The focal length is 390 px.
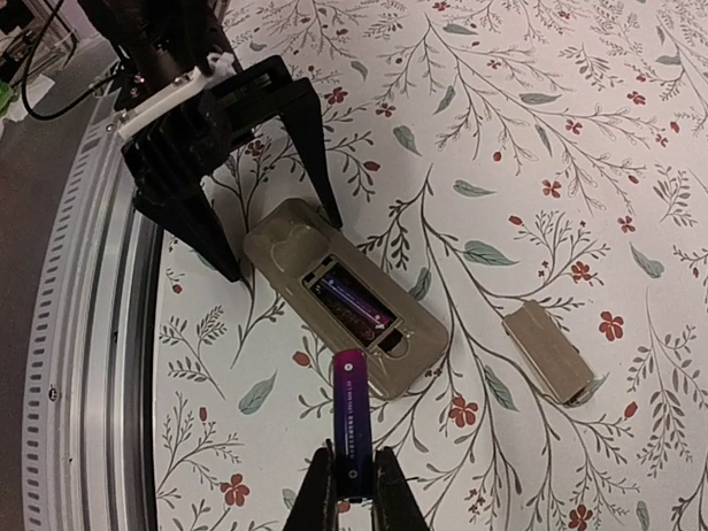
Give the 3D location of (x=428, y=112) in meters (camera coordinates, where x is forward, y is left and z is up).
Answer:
(0.269, -0.054, 0.112)

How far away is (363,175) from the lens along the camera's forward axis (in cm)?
25.6

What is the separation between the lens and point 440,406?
0.617 ft

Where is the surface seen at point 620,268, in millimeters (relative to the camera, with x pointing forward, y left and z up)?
(195, -157, -2)

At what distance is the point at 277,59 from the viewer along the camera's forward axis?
0.176 m

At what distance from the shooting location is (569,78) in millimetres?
260

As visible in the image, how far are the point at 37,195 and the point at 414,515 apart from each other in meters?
0.482

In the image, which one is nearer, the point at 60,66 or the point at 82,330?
the point at 82,330

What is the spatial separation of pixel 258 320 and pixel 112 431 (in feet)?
0.439

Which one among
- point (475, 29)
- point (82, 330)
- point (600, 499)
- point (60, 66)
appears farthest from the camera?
point (60, 66)

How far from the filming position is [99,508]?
0.629ft

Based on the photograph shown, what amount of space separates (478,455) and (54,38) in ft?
2.749

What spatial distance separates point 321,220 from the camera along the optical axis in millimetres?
222

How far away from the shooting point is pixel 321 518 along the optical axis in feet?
0.206

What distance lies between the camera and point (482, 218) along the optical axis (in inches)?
8.89

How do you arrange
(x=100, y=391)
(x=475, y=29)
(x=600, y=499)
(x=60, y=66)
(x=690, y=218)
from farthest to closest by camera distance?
(x=60, y=66) → (x=475, y=29) → (x=100, y=391) → (x=690, y=218) → (x=600, y=499)

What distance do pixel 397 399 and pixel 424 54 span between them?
272 millimetres

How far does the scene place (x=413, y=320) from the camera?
7.45 inches

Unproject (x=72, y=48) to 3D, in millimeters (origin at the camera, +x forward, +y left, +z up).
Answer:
(500, 502, 387)

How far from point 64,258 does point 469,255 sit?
1.093 feet

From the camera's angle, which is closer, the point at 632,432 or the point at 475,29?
the point at 632,432

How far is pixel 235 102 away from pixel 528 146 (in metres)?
0.188

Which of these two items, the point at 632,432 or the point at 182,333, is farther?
the point at 182,333
